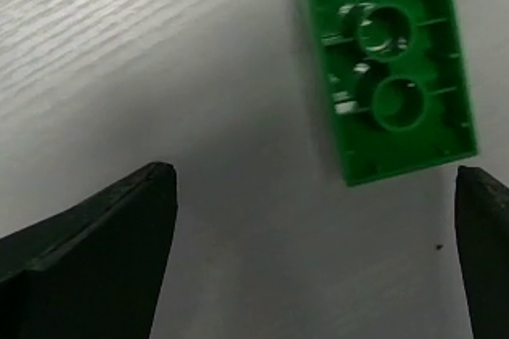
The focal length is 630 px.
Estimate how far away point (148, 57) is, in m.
0.150
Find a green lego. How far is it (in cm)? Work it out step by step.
Location: (384, 23)
Edge pixels: (323, 81), (461, 53)
Apparent size = √((461 - 323)² + (81 - 53)²) = 141 px
True size ≈ 3.1 cm
Depth = focal length · true size / apparent size = 630 · 3.1 / 141 = 13.9 cm
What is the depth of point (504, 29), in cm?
16.4
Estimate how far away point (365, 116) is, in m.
0.142
